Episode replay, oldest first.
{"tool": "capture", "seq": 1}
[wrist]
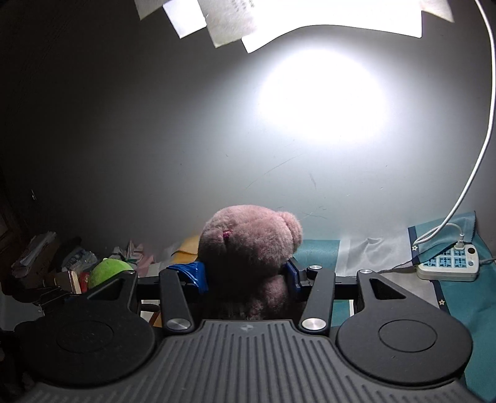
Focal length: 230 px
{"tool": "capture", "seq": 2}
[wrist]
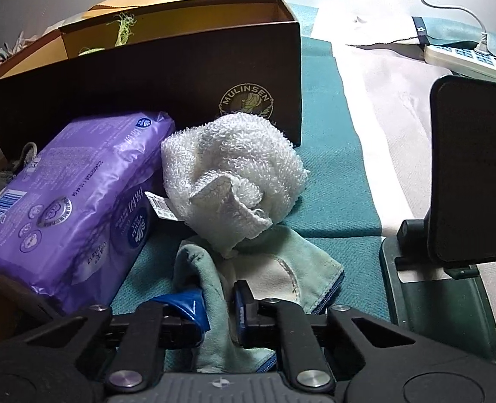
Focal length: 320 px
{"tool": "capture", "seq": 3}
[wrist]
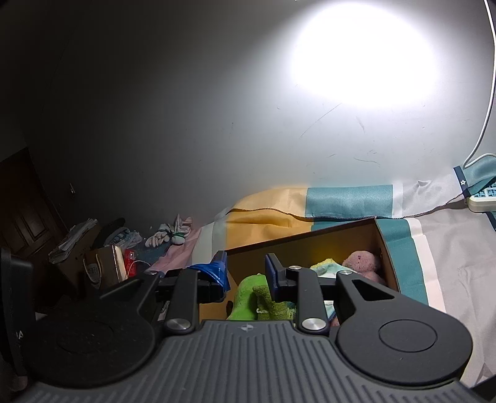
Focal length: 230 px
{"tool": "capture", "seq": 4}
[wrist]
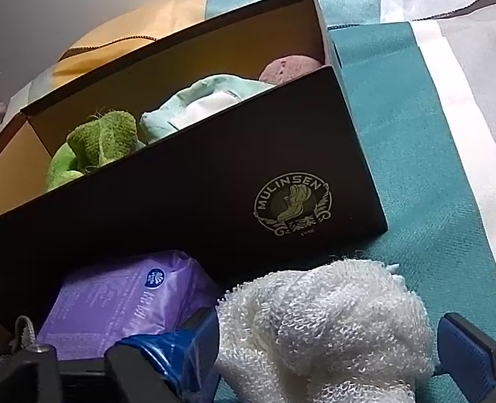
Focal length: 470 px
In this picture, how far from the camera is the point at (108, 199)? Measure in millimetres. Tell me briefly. Maybe 246 mm.
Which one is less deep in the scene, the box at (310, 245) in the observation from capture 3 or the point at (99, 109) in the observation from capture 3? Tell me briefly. The box at (310, 245) in the observation from capture 3 sits closer.
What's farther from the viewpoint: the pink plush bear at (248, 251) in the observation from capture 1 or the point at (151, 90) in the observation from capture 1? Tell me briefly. The farther one is the point at (151, 90) in the observation from capture 1.
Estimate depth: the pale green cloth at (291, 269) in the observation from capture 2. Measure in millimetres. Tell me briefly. That's 179 mm.
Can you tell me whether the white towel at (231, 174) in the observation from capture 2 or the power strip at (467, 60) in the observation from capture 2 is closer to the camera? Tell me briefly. Should be the white towel.
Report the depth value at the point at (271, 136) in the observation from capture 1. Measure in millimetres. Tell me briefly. Depth: 509 mm.
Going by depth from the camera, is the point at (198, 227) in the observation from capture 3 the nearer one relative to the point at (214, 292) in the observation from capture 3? No
